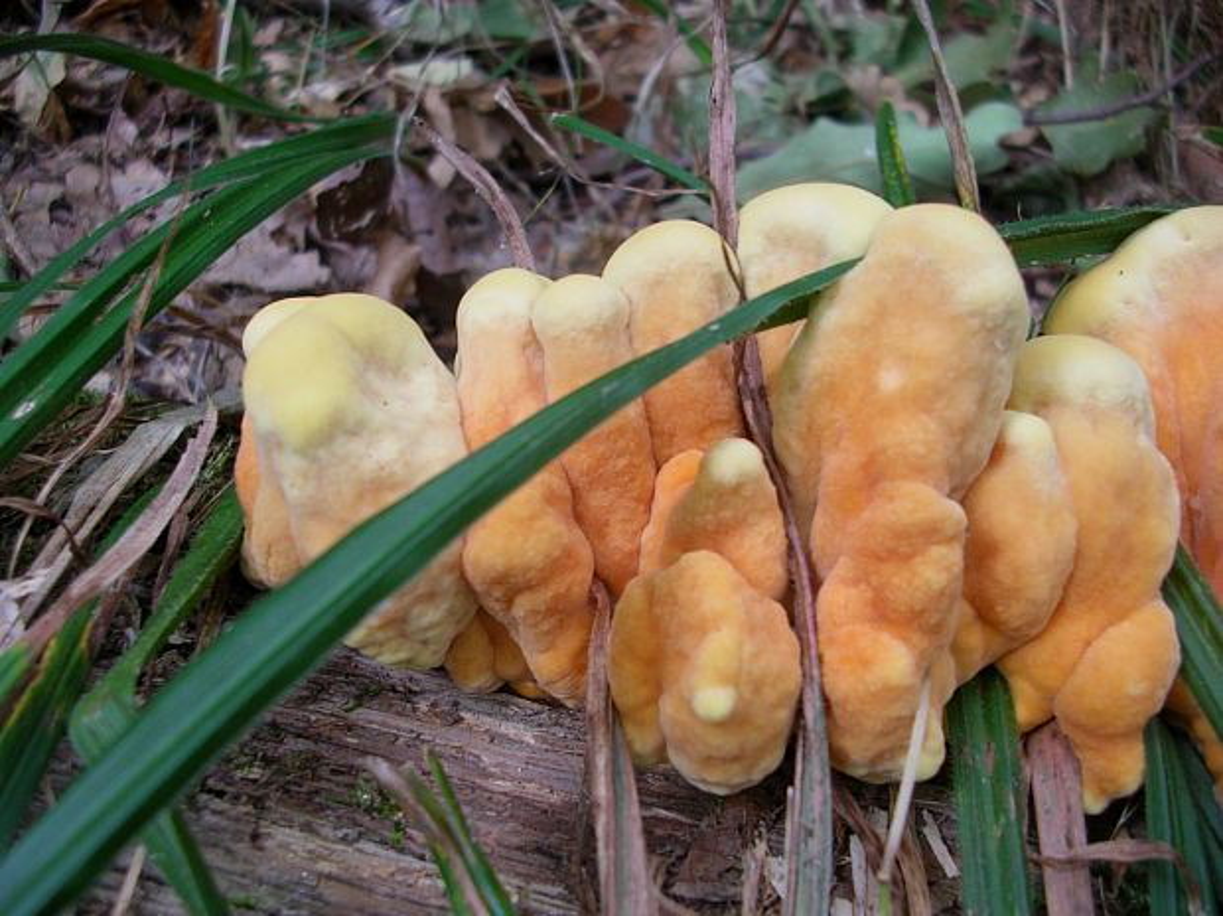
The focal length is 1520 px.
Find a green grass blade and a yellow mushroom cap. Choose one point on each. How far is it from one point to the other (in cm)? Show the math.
Green grass blade: at (174, 601), depth ~ 25.0 cm
Yellow mushroom cap: at (1109, 567), depth ~ 23.9 cm
Gap in the image plane ~ 15.1 cm
Depth gap = 25.0 - 23.9 = 1.1 cm
Straight-line distance = sqrt(gap in the image plane**2 + depth gap**2) = sqrt(15.1**2 + 1.1**2) = 15.1 cm
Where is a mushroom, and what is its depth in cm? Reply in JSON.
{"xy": [896, 464], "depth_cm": 22.9}
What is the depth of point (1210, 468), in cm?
25.4
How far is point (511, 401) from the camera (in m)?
0.240
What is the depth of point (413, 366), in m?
0.241
